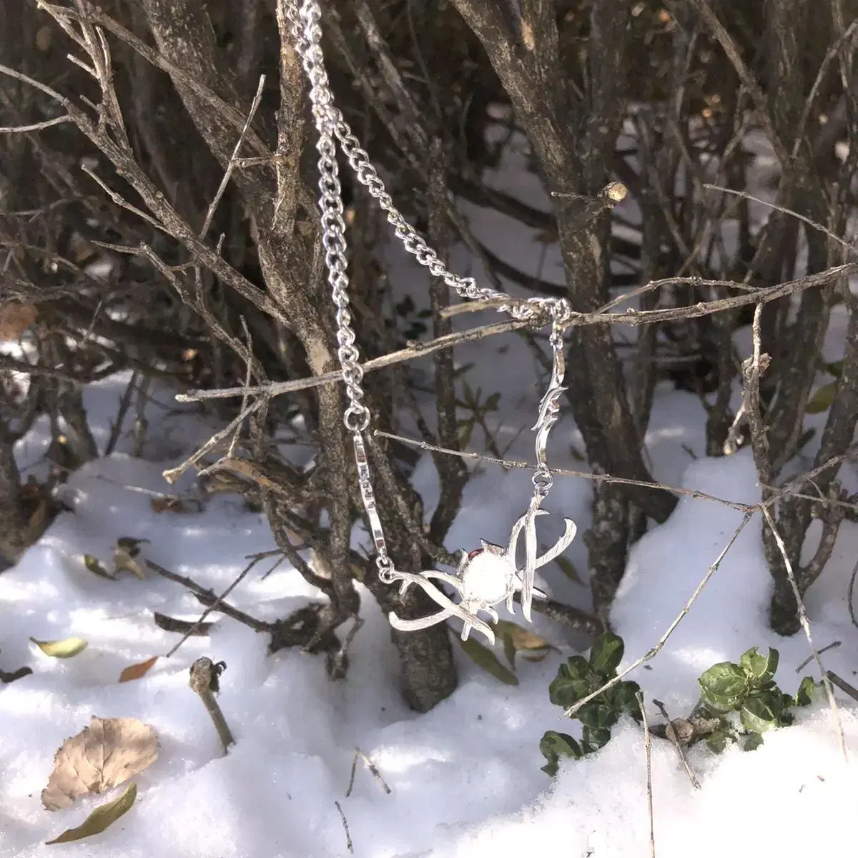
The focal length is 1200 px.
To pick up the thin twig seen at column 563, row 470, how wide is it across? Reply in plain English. Probably around 0.2 centimeters.
